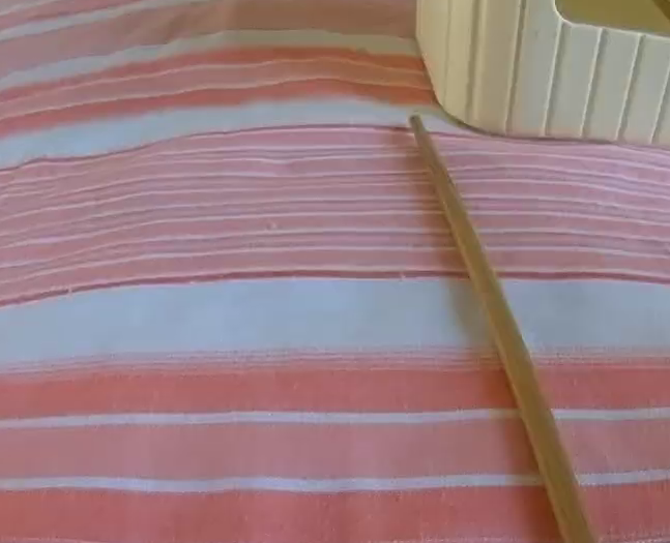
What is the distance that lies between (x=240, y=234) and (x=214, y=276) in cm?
1.8

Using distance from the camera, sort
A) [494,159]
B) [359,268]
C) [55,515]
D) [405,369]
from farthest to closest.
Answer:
1. [494,159]
2. [359,268]
3. [405,369]
4. [55,515]

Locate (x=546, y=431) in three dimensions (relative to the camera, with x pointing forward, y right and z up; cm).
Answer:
(12.9, 4.5, -3.3)

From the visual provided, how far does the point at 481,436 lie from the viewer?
0.421ft

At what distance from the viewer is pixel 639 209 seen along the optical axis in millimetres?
192

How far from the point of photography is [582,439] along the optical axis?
0.415 ft

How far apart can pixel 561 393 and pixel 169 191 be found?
0.14m

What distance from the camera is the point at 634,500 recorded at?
11.4 centimetres

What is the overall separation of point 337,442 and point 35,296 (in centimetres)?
10.1

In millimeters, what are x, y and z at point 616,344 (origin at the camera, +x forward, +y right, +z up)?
(147, 70, -16)

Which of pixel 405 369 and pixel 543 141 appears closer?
pixel 405 369

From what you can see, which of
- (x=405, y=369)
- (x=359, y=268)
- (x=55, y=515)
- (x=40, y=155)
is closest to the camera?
(x=55, y=515)

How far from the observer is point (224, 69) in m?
0.28

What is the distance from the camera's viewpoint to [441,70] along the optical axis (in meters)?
0.24

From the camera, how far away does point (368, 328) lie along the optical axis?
154mm

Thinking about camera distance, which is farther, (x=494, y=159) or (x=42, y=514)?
(x=494, y=159)

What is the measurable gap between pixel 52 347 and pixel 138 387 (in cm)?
3.1

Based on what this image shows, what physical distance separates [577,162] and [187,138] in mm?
138

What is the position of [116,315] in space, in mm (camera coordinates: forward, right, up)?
(161, -57, -10)

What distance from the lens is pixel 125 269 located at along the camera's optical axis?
6.89 inches

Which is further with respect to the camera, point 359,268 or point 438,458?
point 359,268

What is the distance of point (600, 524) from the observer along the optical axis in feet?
0.36
